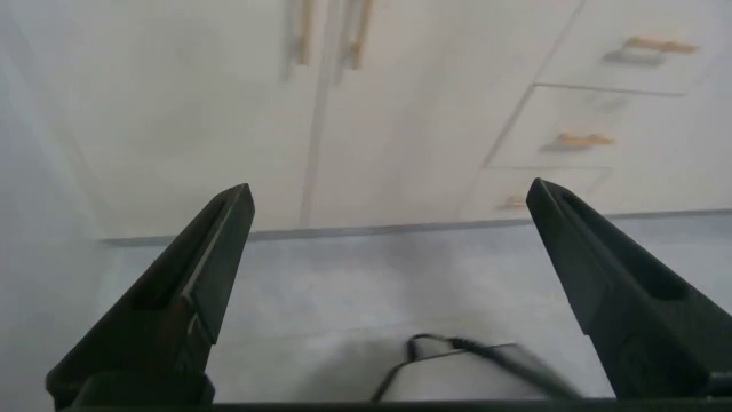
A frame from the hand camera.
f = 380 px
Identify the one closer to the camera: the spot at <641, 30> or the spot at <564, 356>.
spot at <641, 30>
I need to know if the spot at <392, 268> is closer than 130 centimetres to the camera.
Yes
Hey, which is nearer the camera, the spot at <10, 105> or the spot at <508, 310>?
spot at <10, 105>
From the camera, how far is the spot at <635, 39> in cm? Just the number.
64.8
